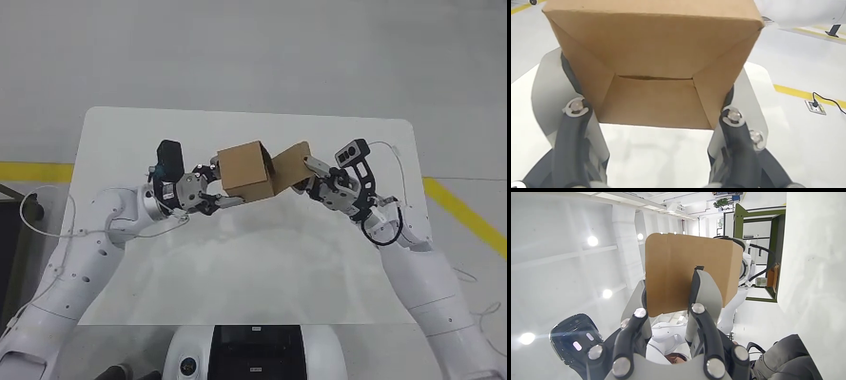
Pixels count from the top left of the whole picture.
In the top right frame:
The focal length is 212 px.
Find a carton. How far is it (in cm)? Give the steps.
Position in the image: (650, 17)
Edges: (551, 27), (756, 41)
Size in pixels = sqrt((756 - 551)^2 + (41 - 27)^2) = 205 px
Physical size ≈ 8.3 cm
Distance = focal length * physical size / size in pixels = 212 * 8.3 / 205 = 8.6 cm
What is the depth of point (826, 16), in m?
0.338
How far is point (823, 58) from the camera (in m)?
2.173
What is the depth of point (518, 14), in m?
2.090
